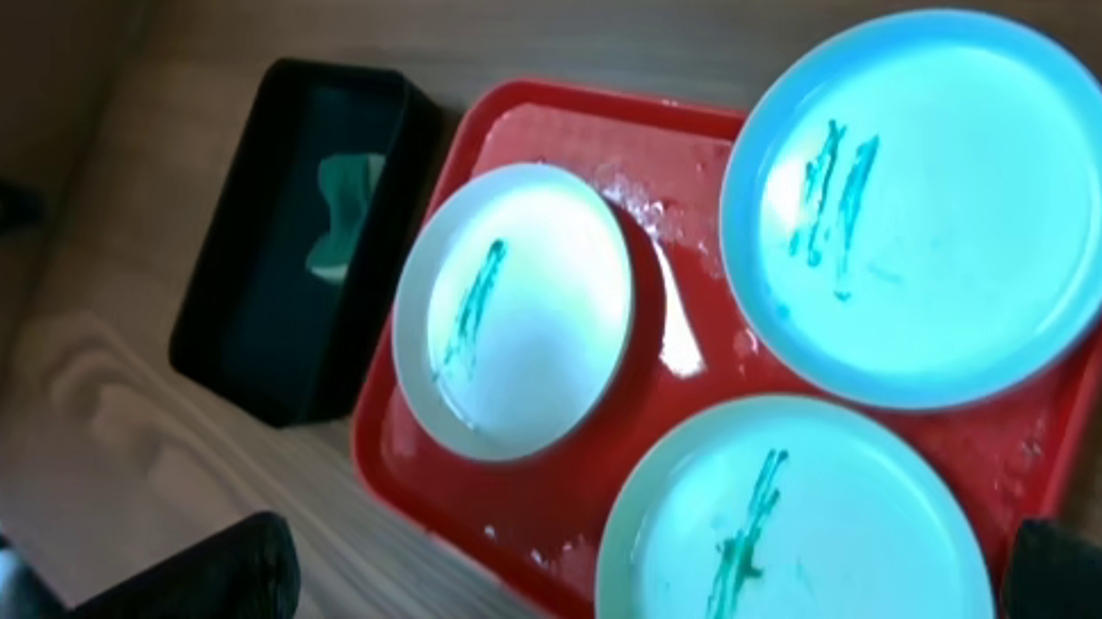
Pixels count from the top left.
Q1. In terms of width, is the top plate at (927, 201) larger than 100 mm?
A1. yes

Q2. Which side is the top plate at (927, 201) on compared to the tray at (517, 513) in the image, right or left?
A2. right

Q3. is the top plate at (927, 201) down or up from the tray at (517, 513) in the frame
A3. up

